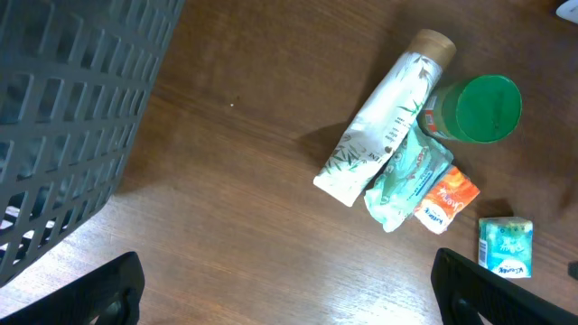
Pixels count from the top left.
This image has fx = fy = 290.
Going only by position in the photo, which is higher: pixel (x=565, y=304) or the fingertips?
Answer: The fingertips.
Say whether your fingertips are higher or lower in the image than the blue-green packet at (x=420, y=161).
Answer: Lower.
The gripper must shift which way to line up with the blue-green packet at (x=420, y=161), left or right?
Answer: Right.
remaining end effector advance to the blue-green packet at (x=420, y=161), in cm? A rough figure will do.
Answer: 23 cm.
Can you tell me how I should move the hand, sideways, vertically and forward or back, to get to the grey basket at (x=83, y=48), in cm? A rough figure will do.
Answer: 12 cm to the left, 6 cm up, 11 cm forward.
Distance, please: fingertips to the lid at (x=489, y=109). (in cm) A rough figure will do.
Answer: 28 cm.
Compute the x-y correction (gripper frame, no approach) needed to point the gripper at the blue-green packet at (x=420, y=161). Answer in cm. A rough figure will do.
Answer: 15 cm to the right, 7 cm down.
